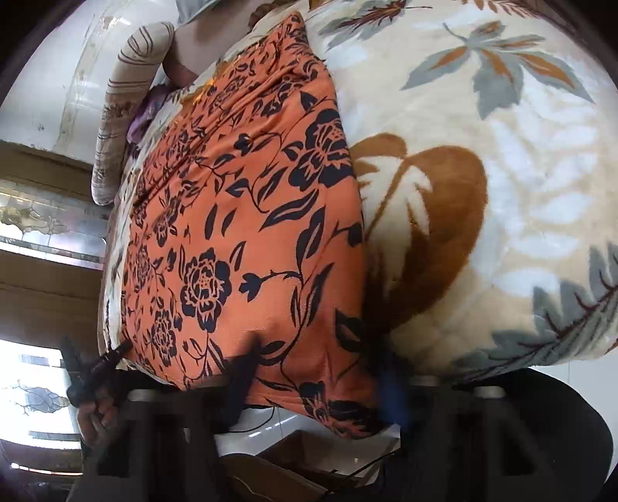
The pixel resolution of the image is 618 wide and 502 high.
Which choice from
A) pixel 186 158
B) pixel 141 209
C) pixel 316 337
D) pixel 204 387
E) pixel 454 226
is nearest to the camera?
pixel 204 387

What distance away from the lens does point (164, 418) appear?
5.2 centimetres

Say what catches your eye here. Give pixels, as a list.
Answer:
- striped pillow (127,100)

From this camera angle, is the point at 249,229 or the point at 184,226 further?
the point at 184,226

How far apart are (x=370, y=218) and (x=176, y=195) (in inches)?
9.78

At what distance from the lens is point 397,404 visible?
0.238 ft

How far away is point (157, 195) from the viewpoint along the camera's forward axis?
0.917 ft

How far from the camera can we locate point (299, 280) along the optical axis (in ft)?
0.43

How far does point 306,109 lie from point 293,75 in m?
0.08

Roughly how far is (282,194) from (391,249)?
7.8cm

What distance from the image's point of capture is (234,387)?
7.9 centimetres

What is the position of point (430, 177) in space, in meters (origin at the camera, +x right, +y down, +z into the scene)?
(0.059, -0.048, 0.103)

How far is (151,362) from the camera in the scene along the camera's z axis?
10.20 inches

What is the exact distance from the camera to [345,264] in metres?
0.11

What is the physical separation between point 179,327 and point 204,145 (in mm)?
219

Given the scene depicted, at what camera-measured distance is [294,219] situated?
137 millimetres

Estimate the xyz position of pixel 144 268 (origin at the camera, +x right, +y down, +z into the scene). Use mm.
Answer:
(-244, -5, 280)

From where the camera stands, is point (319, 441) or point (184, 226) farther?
point (319, 441)
